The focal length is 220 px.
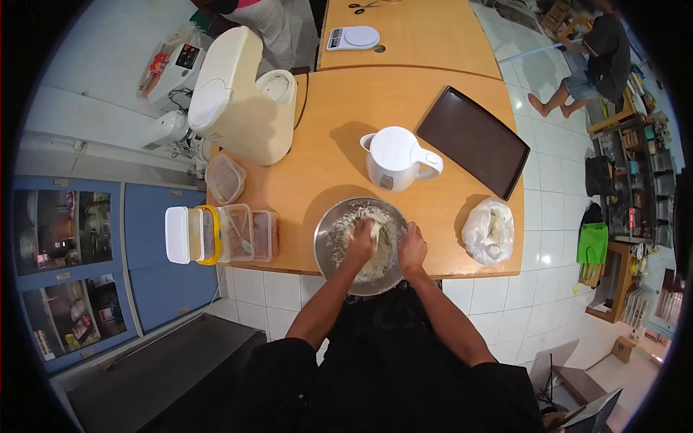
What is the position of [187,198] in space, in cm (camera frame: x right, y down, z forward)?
(-107.5, -17.6, 116.2)

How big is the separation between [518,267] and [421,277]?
449 mm

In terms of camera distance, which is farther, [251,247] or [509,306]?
[509,306]

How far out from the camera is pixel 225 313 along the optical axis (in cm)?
159.5

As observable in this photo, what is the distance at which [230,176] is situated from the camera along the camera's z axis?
683 millimetres

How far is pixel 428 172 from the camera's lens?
0.626 m

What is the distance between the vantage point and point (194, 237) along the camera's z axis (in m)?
0.521

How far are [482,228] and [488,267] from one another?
0.170 metres

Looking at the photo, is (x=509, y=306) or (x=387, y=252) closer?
(x=387, y=252)

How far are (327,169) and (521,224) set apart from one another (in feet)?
2.227

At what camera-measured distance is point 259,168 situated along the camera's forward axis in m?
0.715

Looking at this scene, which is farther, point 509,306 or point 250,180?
point 509,306

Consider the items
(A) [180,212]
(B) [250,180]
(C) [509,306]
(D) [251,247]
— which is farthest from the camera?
(C) [509,306]

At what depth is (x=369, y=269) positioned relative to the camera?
66.1cm

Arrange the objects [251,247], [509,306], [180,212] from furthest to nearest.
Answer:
[509,306] > [251,247] > [180,212]

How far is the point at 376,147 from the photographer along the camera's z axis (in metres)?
0.458

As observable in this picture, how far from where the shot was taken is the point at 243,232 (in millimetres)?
625

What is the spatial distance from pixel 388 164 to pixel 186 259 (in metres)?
0.556

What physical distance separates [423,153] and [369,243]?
27.2 cm

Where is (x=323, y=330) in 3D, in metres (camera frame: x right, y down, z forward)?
(-0.057, 0.220, 0.424)

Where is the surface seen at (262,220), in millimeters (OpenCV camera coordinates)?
(-271, -12, 642)

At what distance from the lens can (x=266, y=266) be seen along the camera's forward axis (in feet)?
2.275

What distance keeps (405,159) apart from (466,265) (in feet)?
1.337
